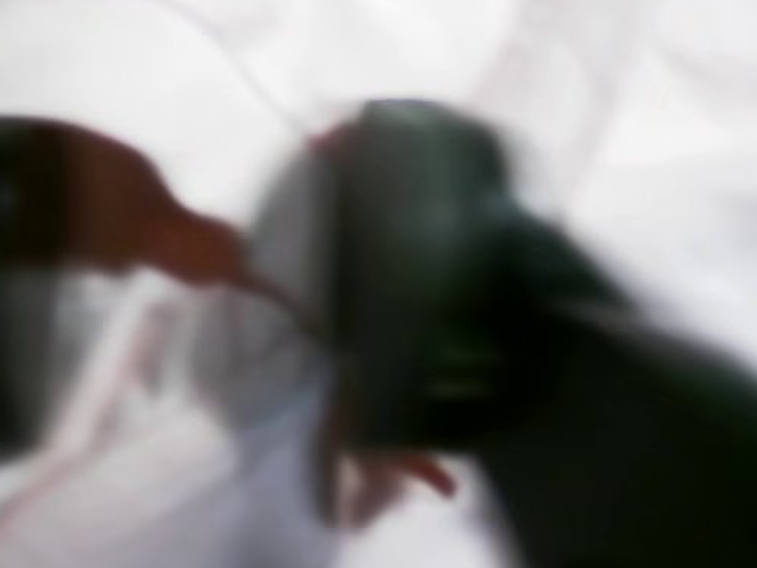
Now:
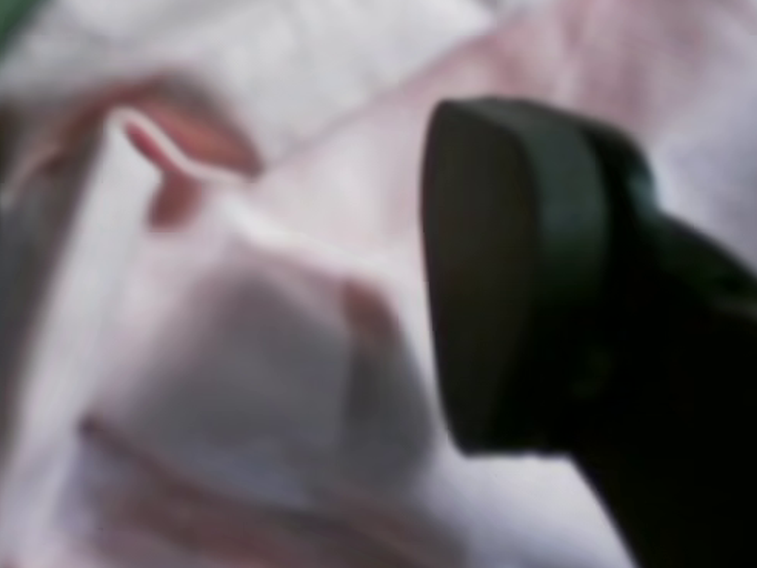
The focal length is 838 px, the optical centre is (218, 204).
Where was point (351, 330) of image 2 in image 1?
out of view
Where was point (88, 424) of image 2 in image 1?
out of view
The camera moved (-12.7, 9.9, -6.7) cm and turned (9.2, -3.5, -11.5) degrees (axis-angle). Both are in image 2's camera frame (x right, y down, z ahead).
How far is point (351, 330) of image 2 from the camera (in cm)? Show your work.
Same point in image 1: out of view, so can't triangulate
Depth by eye ≈ 12.7 cm
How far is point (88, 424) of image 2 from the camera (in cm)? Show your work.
Same point in image 1: out of view, so can't triangulate
Depth by eye ≈ 12.1 cm
